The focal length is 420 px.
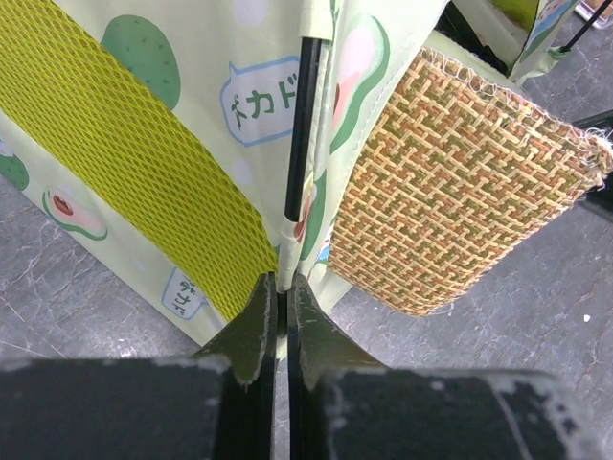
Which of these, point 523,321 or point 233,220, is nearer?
point 233,220

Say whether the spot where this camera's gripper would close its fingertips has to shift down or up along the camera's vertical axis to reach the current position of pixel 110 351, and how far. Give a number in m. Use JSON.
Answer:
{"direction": "down", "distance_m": 0.056}

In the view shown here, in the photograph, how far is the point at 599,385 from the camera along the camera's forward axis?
0.359m

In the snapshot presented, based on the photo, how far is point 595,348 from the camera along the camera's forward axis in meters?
0.363

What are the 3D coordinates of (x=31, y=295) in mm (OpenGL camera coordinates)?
(-166, -40, -241)

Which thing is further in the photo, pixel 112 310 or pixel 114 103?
pixel 112 310

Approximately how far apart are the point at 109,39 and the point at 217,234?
3.21 inches

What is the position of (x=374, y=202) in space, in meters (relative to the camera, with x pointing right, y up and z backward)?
(0.029, 0.012, -0.180)

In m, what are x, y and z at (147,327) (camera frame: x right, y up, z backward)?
(-0.102, -0.062, -0.258)

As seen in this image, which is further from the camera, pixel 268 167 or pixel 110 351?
pixel 110 351

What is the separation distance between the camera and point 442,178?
16.4 centimetres

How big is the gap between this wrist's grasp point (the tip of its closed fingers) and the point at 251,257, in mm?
22

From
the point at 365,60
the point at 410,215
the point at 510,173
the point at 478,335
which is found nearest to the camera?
the point at 365,60

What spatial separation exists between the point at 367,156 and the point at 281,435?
114 millimetres

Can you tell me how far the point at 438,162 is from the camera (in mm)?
161

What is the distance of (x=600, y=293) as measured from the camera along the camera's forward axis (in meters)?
0.372

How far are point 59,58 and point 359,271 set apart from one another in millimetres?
160

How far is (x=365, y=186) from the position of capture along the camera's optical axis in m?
0.176

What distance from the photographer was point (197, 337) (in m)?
0.260

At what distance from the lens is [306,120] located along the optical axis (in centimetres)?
10.4

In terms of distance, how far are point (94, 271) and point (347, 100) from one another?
0.672ft

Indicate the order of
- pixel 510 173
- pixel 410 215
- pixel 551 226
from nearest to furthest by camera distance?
pixel 510 173 < pixel 410 215 < pixel 551 226

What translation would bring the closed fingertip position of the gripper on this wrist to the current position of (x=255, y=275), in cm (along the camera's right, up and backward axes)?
(-1.3, 0.0, -1.9)

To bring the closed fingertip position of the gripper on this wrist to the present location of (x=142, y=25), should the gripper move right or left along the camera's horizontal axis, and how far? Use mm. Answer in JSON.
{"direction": "left", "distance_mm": 47}

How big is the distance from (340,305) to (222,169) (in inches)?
6.92

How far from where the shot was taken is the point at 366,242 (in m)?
0.194

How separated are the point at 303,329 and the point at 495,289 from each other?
0.958 feet
